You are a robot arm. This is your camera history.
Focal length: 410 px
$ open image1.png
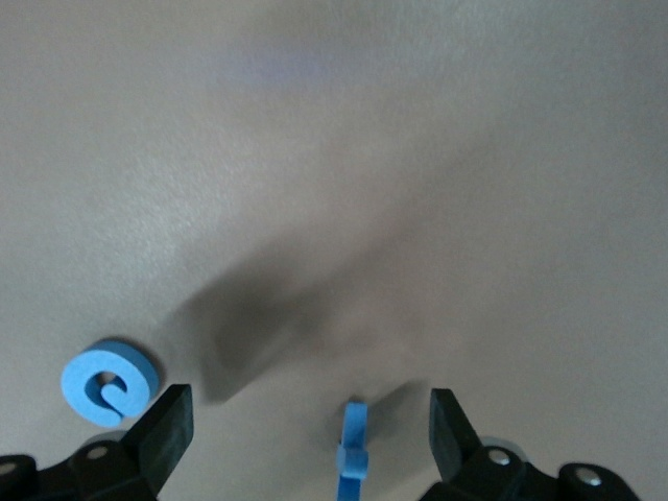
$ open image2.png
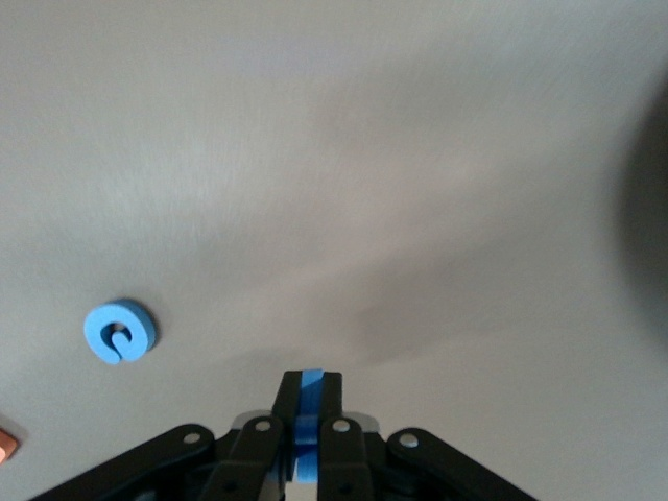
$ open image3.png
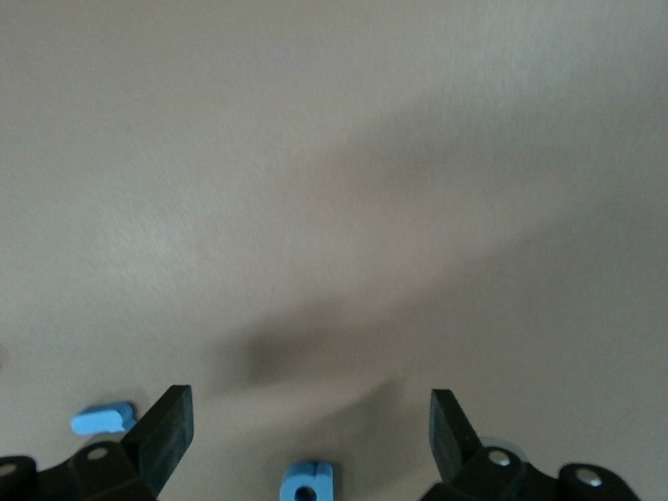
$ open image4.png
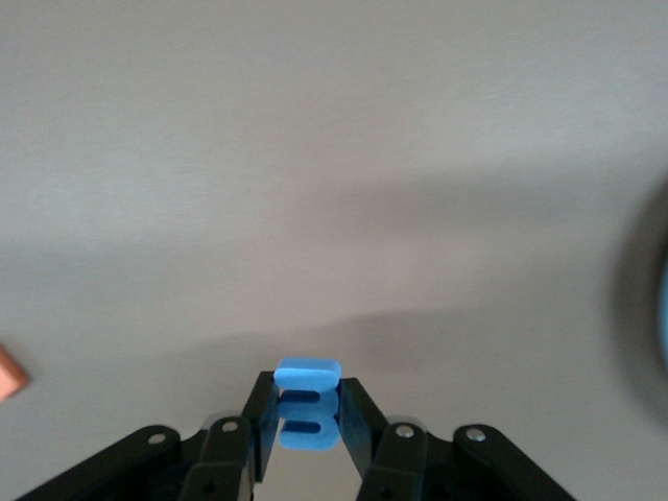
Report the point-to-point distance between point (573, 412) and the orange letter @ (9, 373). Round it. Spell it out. Twelve inches
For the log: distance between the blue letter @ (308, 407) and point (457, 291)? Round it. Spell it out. Four inches
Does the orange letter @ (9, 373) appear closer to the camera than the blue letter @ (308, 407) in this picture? No
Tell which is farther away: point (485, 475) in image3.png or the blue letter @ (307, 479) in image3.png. The blue letter @ (307, 479) in image3.png
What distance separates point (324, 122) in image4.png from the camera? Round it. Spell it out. Eight inches
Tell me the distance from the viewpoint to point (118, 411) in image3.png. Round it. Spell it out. Seven inches
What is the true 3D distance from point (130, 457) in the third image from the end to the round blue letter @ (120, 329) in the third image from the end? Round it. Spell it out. Five inches
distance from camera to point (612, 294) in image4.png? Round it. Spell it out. Nine inches
